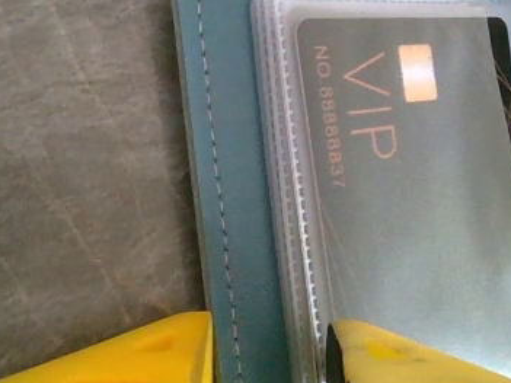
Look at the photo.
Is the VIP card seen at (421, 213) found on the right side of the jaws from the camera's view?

yes

